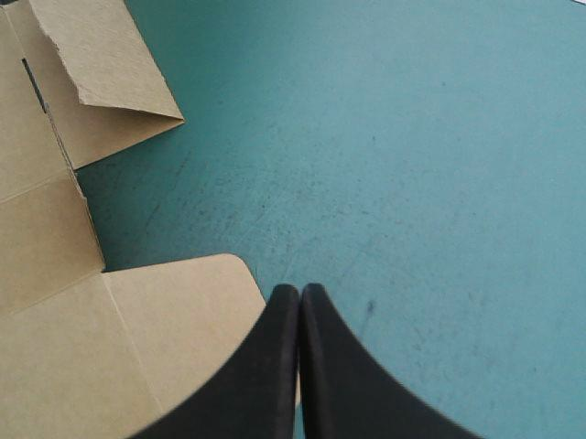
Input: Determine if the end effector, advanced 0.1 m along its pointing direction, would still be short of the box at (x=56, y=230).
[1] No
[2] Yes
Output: [2]
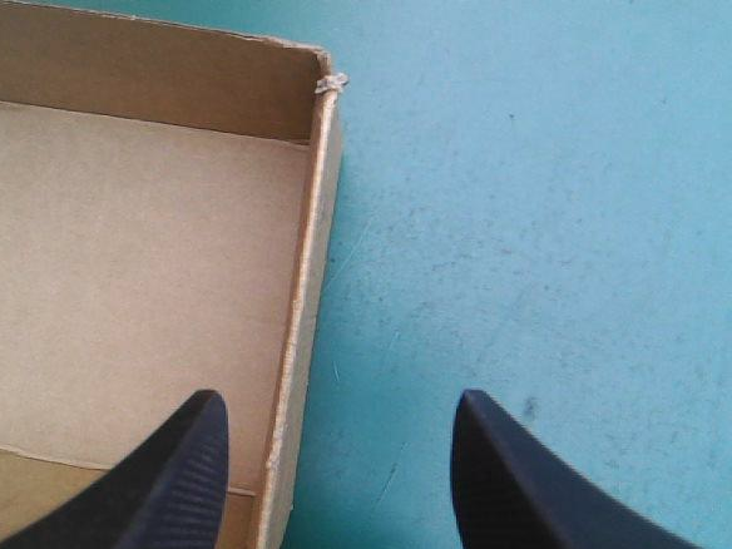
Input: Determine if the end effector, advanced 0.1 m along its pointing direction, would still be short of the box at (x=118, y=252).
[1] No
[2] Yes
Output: [2]
